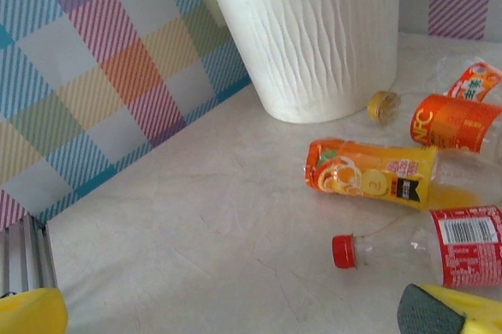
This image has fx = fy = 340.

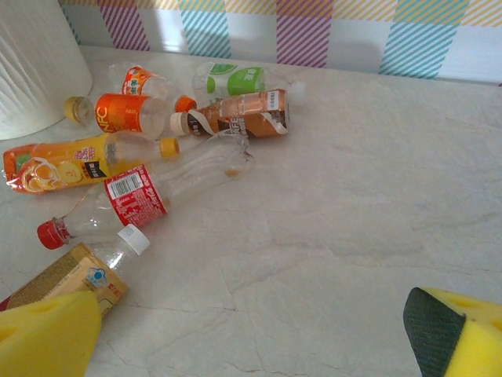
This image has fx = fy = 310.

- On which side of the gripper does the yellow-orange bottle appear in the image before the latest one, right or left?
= right
